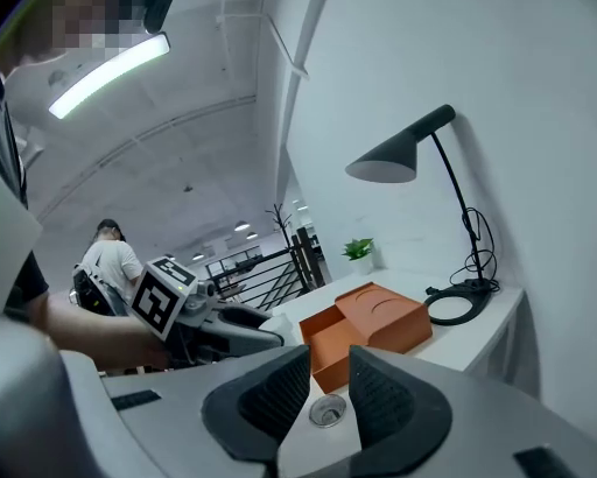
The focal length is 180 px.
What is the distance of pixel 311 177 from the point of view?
150.5 centimetres

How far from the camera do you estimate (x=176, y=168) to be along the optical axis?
3550 millimetres

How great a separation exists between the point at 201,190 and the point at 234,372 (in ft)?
16.565

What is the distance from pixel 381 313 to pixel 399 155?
0.328 meters

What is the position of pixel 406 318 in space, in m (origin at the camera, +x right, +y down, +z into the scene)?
(0.197, 0.147, 0.265)

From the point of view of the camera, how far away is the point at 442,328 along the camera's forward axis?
0.872ft

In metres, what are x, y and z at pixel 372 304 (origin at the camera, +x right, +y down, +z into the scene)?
(0.179, 0.161, 0.384)

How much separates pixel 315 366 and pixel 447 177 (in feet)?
1.983

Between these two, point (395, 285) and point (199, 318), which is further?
point (395, 285)

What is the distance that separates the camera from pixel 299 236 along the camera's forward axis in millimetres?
3160

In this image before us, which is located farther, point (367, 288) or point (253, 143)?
point (253, 143)

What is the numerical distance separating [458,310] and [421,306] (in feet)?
0.473

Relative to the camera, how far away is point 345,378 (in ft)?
0.829

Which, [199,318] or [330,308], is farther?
[330,308]

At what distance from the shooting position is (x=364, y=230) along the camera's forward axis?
928 millimetres

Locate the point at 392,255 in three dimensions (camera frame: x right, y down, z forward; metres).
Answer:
(0.435, 0.073, 0.740)

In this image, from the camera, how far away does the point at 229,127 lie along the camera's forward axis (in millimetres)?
3053

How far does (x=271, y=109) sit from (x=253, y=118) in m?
1.426

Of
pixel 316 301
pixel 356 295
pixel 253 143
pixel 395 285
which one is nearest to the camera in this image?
pixel 356 295

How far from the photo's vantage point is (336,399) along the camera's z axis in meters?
0.219

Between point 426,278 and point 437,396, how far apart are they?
0.635 meters

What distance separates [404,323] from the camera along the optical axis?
265mm

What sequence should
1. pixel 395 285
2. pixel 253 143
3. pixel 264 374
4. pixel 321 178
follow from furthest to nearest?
1. pixel 253 143
2. pixel 321 178
3. pixel 395 285
4. pixel 264 374
